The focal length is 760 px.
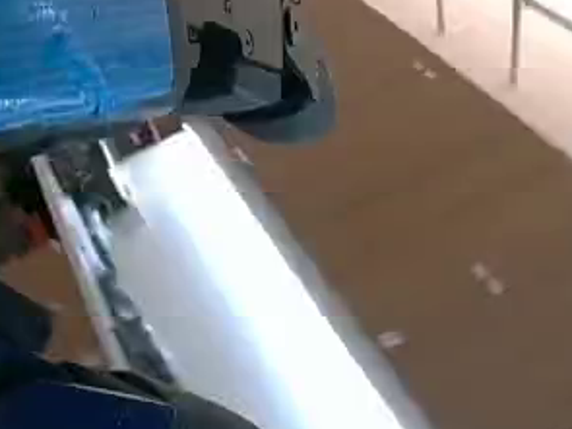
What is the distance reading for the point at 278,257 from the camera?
3.095 meters

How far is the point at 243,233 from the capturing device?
3.222m

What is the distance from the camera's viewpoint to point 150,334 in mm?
2940

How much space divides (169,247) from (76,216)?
0.440 meters

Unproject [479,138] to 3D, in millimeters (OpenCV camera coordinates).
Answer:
(755, -294, 3144)

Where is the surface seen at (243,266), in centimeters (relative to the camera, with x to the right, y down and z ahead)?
(-17.8, 21.5, 310.8)

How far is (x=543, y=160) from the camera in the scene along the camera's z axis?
9.873 ft

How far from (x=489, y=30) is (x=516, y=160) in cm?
114.3

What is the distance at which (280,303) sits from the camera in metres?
2.957

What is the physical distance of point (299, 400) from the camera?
266.5 centimetres

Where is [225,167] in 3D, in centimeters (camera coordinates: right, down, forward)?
(-26.8, -20.1, 334.2)

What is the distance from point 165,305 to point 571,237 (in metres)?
1.514

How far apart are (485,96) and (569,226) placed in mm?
761

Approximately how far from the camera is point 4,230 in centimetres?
313.1

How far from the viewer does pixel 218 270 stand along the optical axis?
3.115 m

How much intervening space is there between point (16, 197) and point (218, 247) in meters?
0.960

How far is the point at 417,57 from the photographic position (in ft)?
11.701
